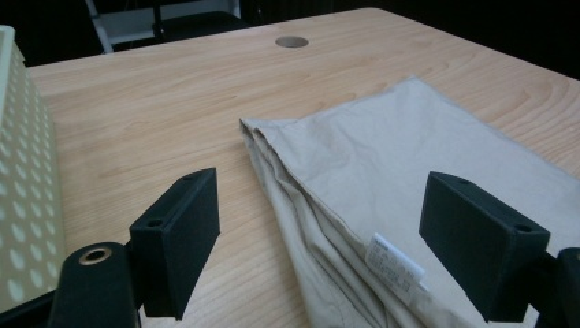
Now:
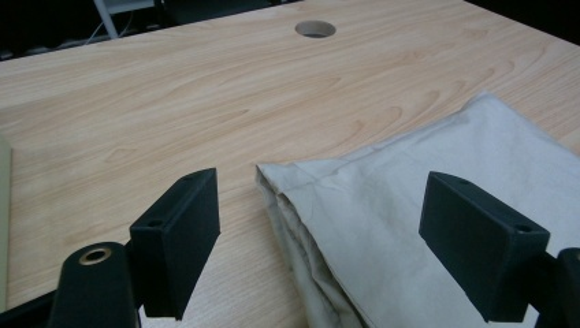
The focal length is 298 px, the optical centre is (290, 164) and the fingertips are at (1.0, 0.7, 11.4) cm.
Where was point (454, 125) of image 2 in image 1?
[383, 93]
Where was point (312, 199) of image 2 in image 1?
[277, 133]
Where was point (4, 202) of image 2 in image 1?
[54, 152]
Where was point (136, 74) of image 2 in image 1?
[146, 73]
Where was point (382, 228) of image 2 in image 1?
[324, 151]
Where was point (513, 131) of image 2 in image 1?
[427, 99]
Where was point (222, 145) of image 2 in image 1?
[215, 118]
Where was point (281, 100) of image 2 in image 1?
[262, 89]
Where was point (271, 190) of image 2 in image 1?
[250, 134]
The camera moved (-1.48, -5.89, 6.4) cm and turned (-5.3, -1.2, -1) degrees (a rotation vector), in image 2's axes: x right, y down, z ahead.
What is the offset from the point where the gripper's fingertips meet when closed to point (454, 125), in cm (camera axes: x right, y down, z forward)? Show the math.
Match in image 1: (383, 93)
Lens distortion: small
Without the rotation = (383, 93) rotated by (5.3, 1.2, 1) degrees = (394, 64)
Disparity in y = 64 − 125 = -61 px
Pixels from centre = 64 − 164 = -100 px
Depth = (focal length × move down − pixels from centre × move ahead) / disparity = (298 × (-5.89) − (-100) × 6.4) / (-61) = (-1755.22 − (-640)) / (-61) = -1115.22 / (-61) = 18.3 cm
Right of the camera ≈ 10.2 cm
Down from the camera ≈ -2.5 cm
Offset = (right, down, depth) − fingertips = (10.2, -2.5, 18.3) − (1.0, 0.7, 11.4) = (9.2, -3.2, 6.9) cm
Between the fingers? no
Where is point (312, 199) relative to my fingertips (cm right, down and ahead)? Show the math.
Match in image 1: (277, 133)
Lens distortion: small
Without the rotation = (277, 133) rotated by (5.3, 1.2, 1) degrees = (284, 105)
Disparity in y = 105 − 199 = -94 px
Pixels from centre = 105 − 164 = -59 px
Depth = (focal length × move down − pixels from centre × move ahead) / disparity = (298 × (-5.89) − (-59) × 6.4) / (-94) = (-1755.22 − (-377.6)) / (-94) = -1377.62 / (-94) = 14.7 cm
Right of the camera = (x − centre x) × depth / focal length = (312 − 290) × 14.7 / 298 = 1.1 cm
Down from the camera = (y − centre y) × depth / focal length = (199 − 164) × 14.7 / 298 = 1.7 cm
Offset = (right, down, depth) − fingertips = (1.1, 1.7, 14.7) − (1.0, 0.7, 11.4) = (0.1, 1.0, 3.3) cm
Between the fingers? no
